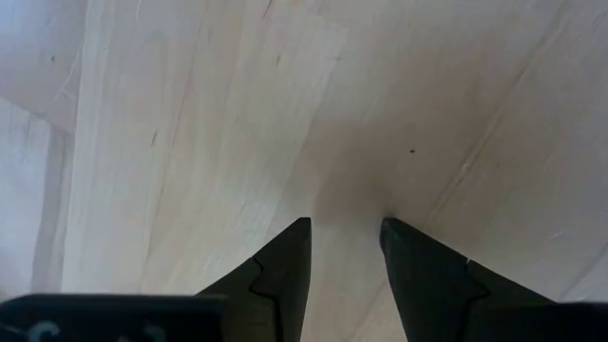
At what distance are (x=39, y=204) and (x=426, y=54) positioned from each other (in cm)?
17.3

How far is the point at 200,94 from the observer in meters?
0.109

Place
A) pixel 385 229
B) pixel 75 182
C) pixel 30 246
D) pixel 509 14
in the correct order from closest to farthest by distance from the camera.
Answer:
pixel 509 14 < pixel 385 229 < pixel 75 182 < pixel 30 246

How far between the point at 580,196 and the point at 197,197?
0.122m

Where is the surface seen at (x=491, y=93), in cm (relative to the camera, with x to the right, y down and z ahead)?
(5.0, -2.1, 8.4)

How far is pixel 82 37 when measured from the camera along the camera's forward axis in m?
0.116

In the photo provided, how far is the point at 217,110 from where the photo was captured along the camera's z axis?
0.109 metres

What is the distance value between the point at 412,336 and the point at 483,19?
83 mm

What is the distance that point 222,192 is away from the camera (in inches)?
4.63

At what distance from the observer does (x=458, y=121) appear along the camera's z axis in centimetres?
8.9

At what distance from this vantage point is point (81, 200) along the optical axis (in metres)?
0.139

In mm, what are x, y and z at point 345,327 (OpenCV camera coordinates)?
(16, 60, 120)

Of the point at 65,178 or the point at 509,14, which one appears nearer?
the point at 509,14

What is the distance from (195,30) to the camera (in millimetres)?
103

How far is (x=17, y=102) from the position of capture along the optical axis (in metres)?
0.134

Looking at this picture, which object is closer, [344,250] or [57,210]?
[344,250]

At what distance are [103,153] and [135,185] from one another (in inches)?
0.70

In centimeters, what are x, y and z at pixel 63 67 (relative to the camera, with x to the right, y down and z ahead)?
(-9.1, -3.9, 12.2)

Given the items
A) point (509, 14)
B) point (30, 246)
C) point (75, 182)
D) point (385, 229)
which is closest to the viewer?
point (509, 14)

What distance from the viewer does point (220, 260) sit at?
0.418ft

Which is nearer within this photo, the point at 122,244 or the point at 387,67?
the point at 387,67

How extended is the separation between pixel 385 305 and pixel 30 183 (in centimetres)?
16.2

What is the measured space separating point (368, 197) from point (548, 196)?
0.165 ft
